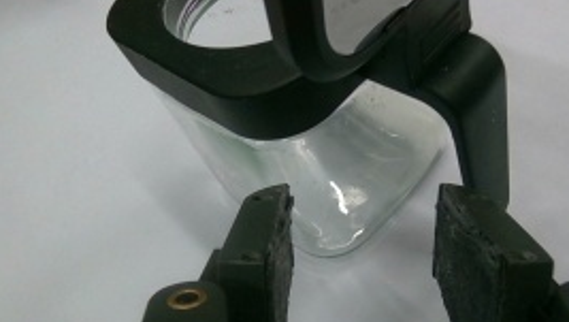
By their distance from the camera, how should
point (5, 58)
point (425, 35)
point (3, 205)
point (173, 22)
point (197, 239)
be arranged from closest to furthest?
point (425, 35)
point (173, 22)
point (197, 239)
point (3, 205)
point (5, 58)

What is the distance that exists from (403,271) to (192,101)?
0.086 meters

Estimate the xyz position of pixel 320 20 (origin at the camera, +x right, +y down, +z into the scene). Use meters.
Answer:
(0.005, -0.018, 0.060)

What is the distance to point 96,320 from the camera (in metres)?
0.171

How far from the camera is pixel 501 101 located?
0.100m

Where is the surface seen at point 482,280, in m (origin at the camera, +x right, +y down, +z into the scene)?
(0.033, 0.020, 0.073)

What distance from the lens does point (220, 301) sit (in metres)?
0.068

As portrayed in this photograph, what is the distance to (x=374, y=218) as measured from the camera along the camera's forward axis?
0.533ft

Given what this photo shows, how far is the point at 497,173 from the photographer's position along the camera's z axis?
9.5 cm

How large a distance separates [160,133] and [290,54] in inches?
6.68

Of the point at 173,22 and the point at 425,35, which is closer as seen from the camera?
the point at 425,35

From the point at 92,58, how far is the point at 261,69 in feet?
0.701

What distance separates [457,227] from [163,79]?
7.7 centimetres

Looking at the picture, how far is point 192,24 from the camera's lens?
0.459 feet

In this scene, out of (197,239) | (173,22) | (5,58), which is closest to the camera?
(173,22)

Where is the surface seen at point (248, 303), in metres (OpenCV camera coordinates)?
(-0.006, 0.022, 0.071)

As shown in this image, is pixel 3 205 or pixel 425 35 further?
pixel 3 205

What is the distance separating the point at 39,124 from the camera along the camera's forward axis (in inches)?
10.06

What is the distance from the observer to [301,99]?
97 mm

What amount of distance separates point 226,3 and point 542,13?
142mm

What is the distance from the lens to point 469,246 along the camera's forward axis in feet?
0.257

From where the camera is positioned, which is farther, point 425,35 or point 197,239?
point 197,239

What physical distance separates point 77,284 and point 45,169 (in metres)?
0.073
